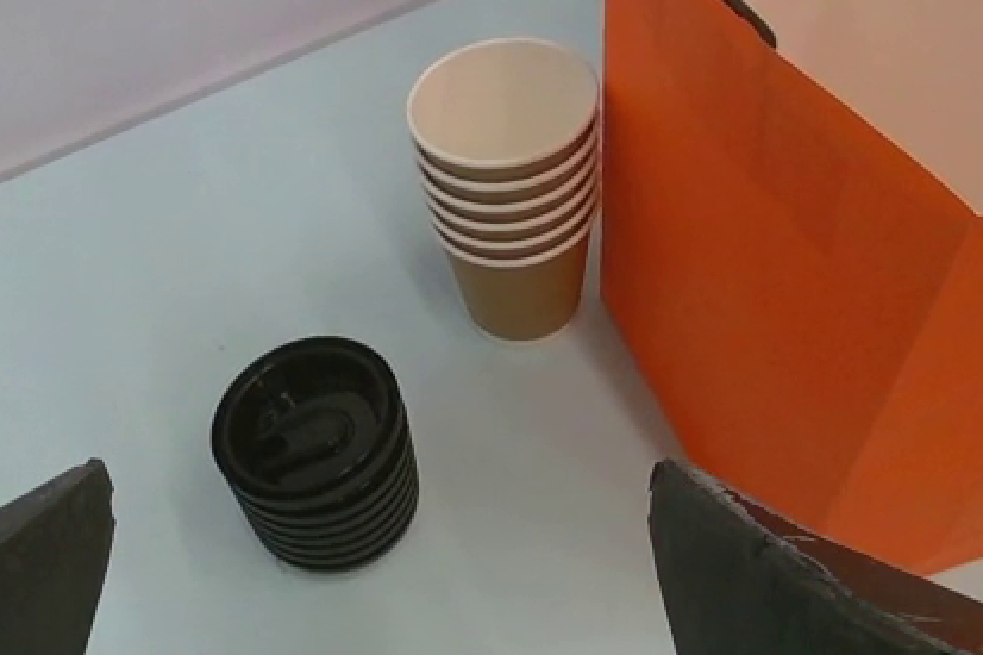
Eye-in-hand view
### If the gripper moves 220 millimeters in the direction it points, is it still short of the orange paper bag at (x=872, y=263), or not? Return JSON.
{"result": false}

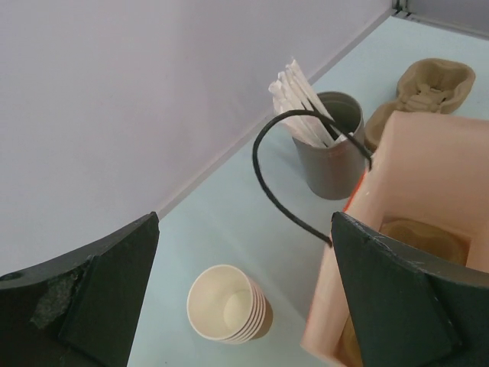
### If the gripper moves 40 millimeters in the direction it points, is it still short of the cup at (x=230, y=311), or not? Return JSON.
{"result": true}

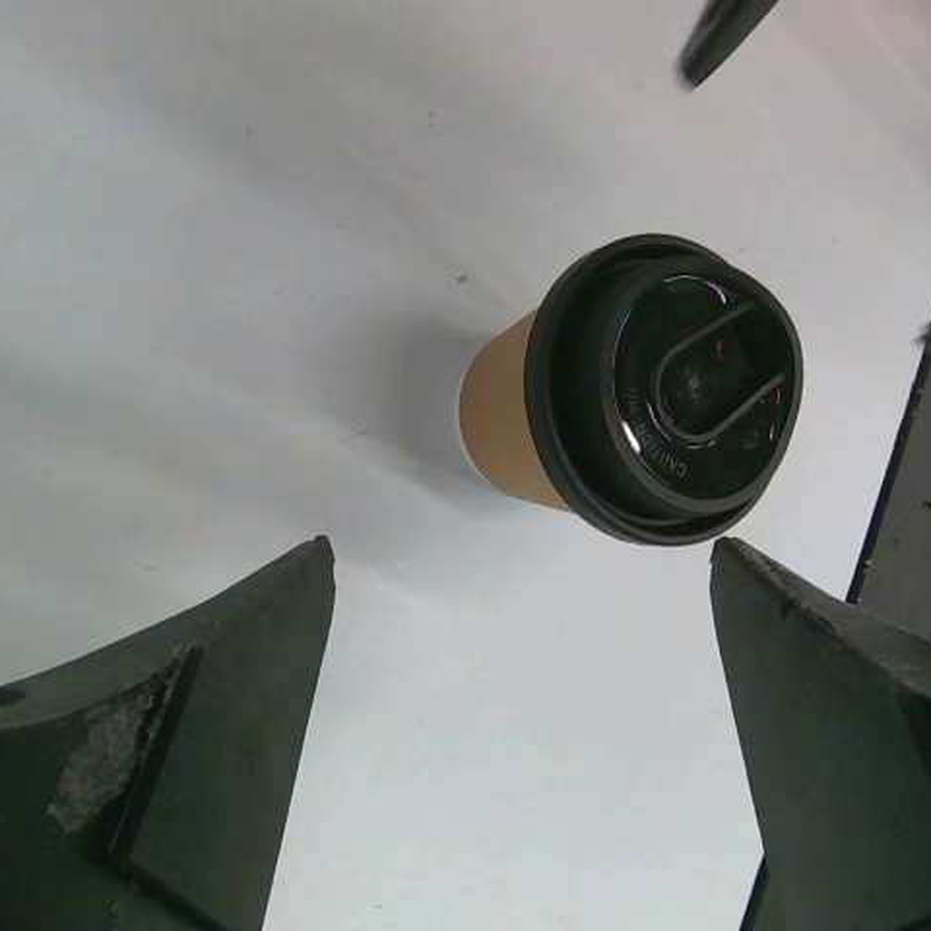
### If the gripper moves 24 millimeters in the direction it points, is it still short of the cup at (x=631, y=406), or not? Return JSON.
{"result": true}

